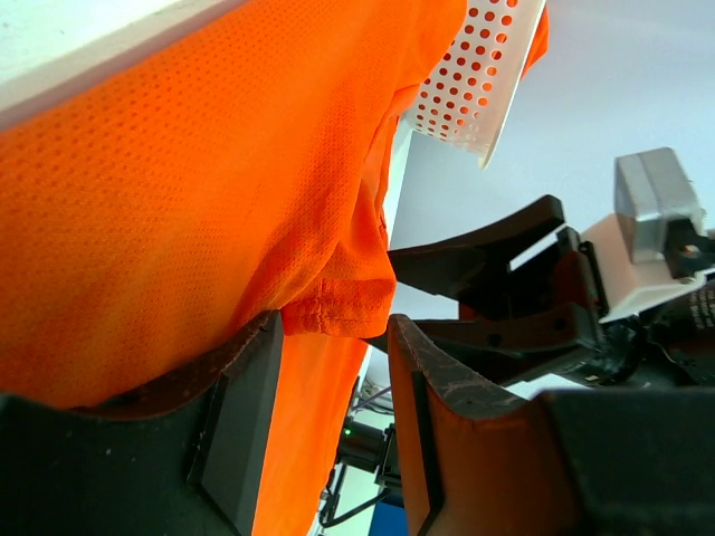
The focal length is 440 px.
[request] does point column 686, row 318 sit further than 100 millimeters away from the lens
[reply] yep
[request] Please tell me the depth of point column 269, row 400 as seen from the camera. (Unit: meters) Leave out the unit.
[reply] 0.139
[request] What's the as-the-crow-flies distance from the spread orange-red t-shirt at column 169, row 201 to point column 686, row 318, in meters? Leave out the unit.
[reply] 0.276
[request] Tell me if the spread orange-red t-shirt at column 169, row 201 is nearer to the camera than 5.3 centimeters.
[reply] nope
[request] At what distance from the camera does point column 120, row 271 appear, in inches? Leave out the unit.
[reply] 3.1
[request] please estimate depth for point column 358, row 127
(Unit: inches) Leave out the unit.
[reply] 6.6
